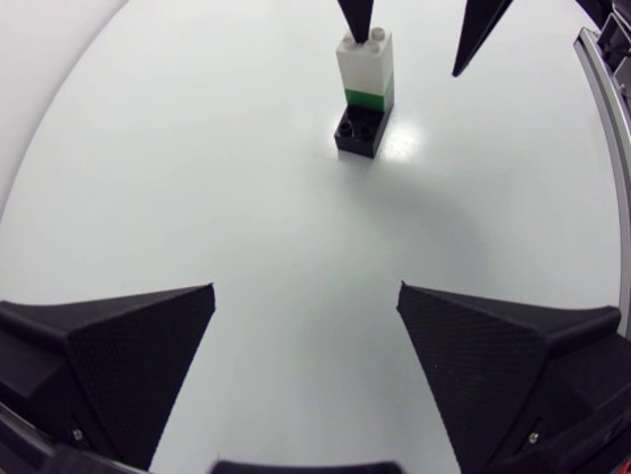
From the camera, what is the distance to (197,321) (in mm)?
97

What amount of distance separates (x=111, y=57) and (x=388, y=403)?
1.955ft

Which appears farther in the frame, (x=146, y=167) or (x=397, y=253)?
(x=146, y=167)

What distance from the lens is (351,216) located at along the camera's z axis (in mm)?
217

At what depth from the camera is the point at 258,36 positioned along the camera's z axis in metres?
0.286

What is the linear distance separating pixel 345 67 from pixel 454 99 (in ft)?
0.378

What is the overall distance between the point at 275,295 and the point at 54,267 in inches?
11.31

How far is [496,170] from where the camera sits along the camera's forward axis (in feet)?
0.677

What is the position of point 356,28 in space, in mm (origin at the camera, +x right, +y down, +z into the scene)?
(27, -128, 151)

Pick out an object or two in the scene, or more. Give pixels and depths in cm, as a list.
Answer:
- green brick (366,98): 20.4 cm

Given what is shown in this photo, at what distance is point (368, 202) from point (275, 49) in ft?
0.662

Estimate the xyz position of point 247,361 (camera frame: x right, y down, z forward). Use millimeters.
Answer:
(-49, 92, 202)

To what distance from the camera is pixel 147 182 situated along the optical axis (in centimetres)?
25.6

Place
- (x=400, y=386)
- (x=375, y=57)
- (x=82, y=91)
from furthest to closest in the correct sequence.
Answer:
(x=82, y=91)
(x=400, y=386)
(x=375, y=57)

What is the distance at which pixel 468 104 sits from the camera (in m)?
0.224

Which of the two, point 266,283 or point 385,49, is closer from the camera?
point 385,49

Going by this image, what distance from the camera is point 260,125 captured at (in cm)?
24.9

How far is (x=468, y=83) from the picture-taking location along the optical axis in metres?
0.229
